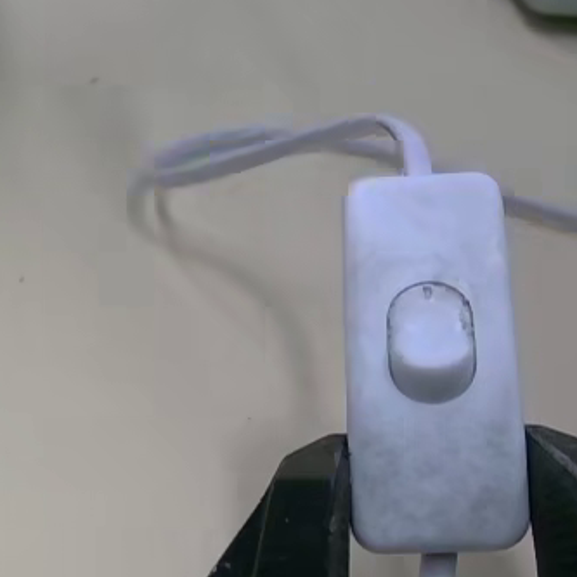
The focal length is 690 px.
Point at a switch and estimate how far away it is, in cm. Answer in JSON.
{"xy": [423, 378], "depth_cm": 9.1}
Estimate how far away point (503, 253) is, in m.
0.097
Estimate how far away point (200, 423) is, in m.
0.160
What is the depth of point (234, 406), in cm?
16.4
